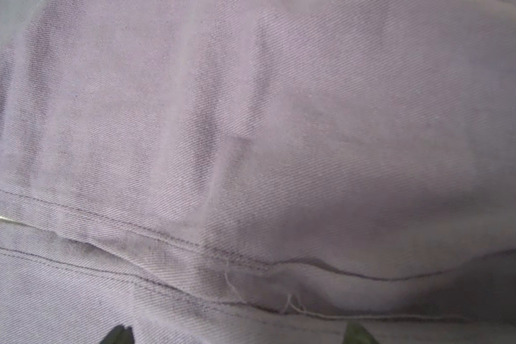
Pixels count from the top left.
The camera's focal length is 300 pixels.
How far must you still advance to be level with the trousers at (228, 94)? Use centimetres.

11.1

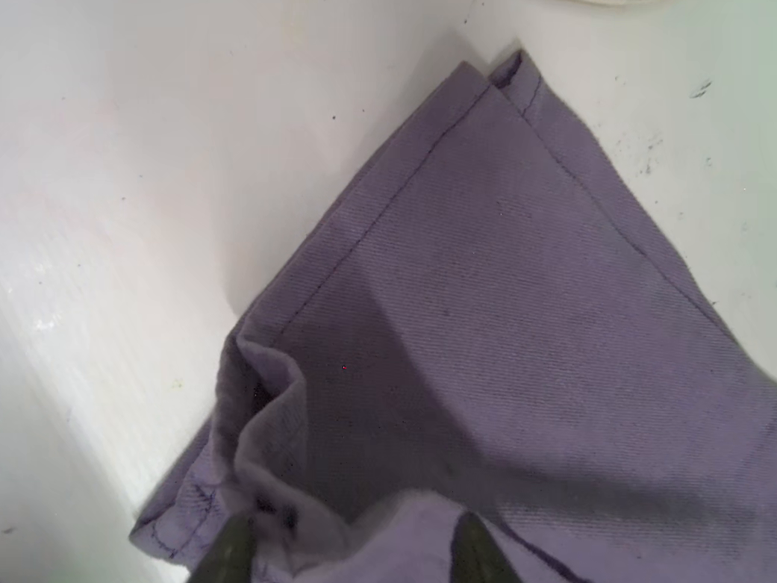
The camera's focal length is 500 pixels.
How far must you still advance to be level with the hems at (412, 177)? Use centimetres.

12.0

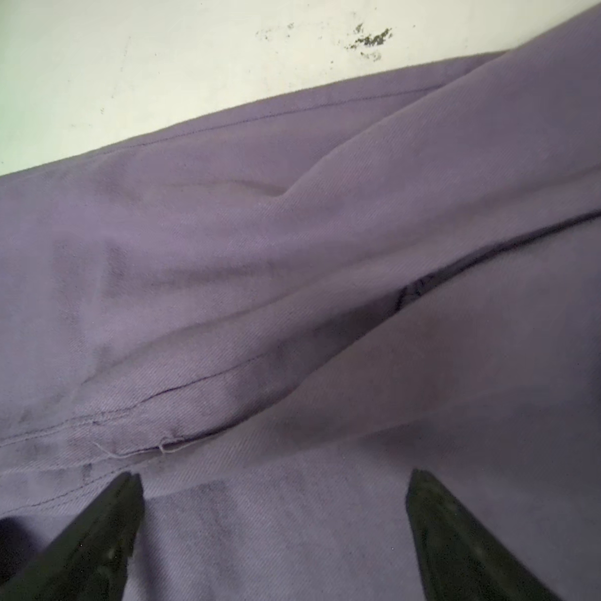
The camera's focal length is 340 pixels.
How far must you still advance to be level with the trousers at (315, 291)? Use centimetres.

8.6

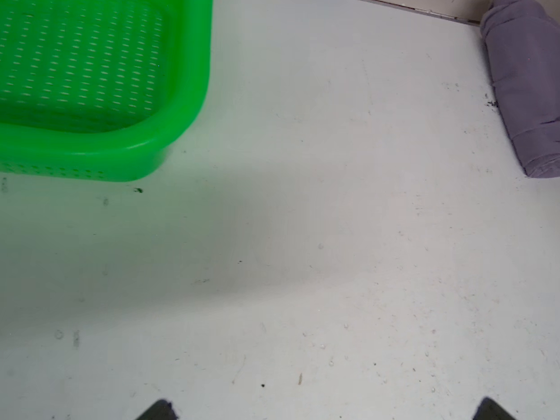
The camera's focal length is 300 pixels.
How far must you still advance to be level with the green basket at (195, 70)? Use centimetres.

14.4

